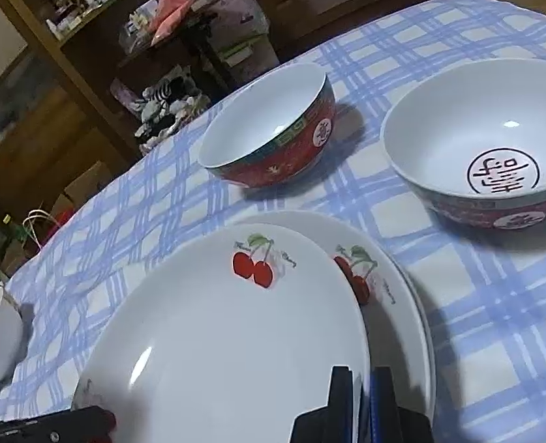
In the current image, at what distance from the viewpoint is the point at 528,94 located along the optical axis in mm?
182

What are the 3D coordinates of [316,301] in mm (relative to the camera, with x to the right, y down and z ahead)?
(18, 34, 167)

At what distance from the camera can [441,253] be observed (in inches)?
7.12

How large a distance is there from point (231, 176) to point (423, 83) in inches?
5.37

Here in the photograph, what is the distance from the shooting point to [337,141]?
29.2 centimetres

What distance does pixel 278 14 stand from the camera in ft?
5.922

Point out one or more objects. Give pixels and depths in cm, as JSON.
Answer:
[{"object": "white cherry-printed ceramic plate", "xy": [229, 365], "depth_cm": 19.1}]

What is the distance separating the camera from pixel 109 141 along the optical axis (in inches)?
56.26

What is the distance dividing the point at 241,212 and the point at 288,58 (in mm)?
1649

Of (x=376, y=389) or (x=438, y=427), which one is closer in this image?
(x=376, y=389)

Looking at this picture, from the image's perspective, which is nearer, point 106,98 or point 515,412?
point 515,412

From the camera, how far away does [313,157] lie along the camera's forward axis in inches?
10.67

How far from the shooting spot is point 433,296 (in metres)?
0.170

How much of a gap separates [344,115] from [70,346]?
306mm

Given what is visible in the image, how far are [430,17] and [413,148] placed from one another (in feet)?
0.847

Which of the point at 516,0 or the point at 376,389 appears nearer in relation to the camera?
the point at 376,389

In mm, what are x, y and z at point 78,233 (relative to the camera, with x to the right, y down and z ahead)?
(-258, 8, 487)

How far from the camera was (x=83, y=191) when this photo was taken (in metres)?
1.315
